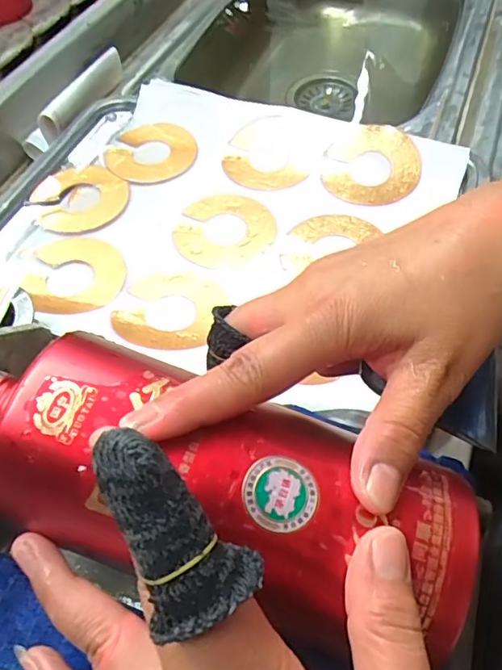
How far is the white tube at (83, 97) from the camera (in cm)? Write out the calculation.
Endpoints: (40, 131), (120, 58)
Physical size ~ 10.9 cm
Size in the image = sqrt((120 - 40)**2 + (131 - 58)**2) = 108 px
Focal length ~ 520 px
Distance from the camera = focal length * physical size / size in the image = 520 * 10.9 / 108 = 52.5 cm
